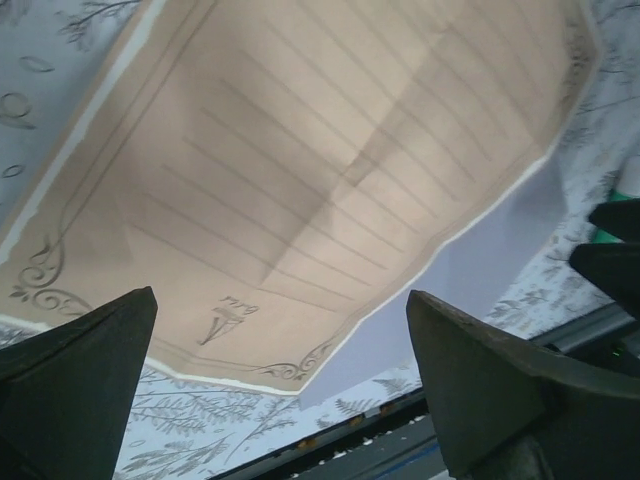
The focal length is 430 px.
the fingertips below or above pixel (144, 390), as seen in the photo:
Above
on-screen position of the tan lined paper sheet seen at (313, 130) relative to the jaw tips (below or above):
Above
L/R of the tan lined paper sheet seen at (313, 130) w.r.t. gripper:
Right
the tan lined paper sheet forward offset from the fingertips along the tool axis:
6.9 cm
